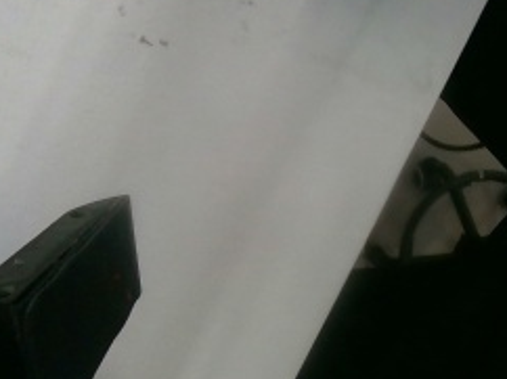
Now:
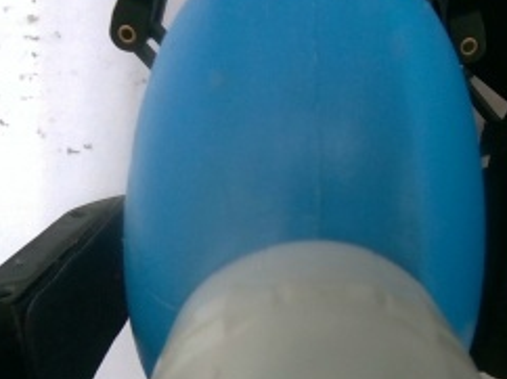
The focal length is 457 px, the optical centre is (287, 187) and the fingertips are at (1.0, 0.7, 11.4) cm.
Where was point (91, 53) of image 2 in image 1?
out of view
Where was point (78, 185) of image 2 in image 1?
[134, 78]
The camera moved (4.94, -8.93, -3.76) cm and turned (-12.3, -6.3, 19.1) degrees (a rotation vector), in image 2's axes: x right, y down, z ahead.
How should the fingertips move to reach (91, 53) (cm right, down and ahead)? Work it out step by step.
Match in image 1: out of view, so can't triangulate
Depth ≈ 27.6 cm
Right of the camera = (x - centre x) × depth / focal length = (91 - 287) × 27.6 / 457 = -11.8 cm
Down from the camera = (y - centre y) × depth / focal length = (53 - 187) × 27.6 / 457 = -8.1 cm
Offset = (right, down, depth) - fingertips = (-11.8, -8.1, 27.6) - (1.0, 0.7, 11.4) = (-12.8, -8.8, 16.2) cm
Would the fingertips close on that exact spot? no
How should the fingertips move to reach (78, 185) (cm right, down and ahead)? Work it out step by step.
Match in image 1: (134, 78)
Lens distortion: small
Corrected for the turn = (134, 78) rotated by (12.3, 6.3, -19.1) degrees = (135, 26)
Parallax in y = 26 - 185 = -159 px
Pixels from centre = 26 - 187 = -161 px
Depth = (focal length × move down - pixels from centre × move ahead) / parallax = (457 × (-8.93) - (-161) × (-3.76)) / (-159) = (-4081.01 - 605.36) / (-159) = -4686.37 / (-159) = 29.5 cm
Right of the camera = (x - centre x) × depth / focal length = (78 - 287) × 29.5 / 457 = -13.5 cm
Down from the camera = (y - centre y) × depth / focal length = (185 - 187) × 29.5 / 457 = -0.1 cm
Offset = (right, down, depth) - fingertips = (-13.5, -0.1, 29.5) - (1.0, 0.7, 11.4) = (-14.5, -0.8, 18.1) cm
Would the fingertips close on that exact spot? no
